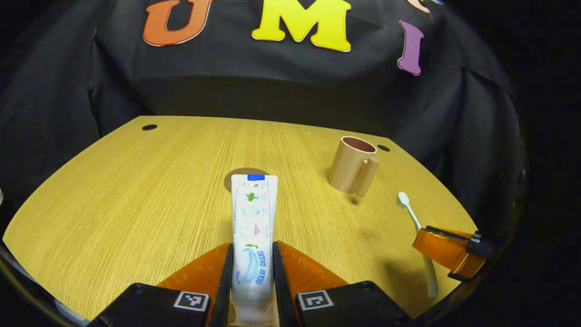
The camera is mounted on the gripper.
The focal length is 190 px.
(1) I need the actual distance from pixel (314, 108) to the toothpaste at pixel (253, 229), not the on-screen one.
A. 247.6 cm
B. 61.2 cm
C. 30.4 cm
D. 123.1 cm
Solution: B
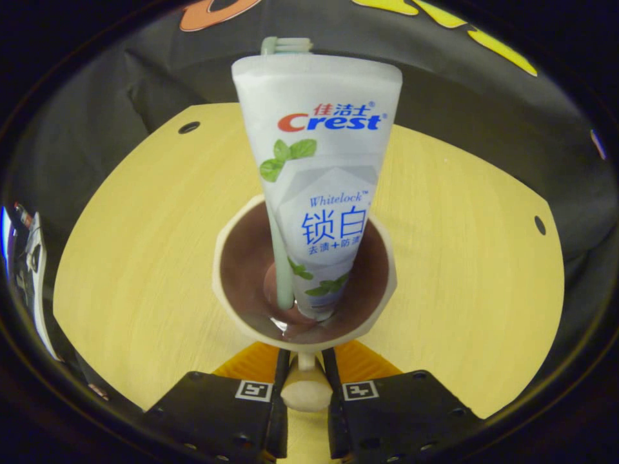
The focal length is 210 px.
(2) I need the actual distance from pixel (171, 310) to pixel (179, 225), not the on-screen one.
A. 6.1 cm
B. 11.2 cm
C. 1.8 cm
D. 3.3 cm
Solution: B
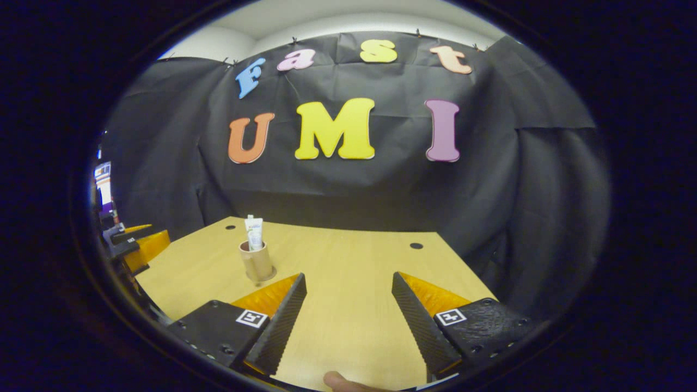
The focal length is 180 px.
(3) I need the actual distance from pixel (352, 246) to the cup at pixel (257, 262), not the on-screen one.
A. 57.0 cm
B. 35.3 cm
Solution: B
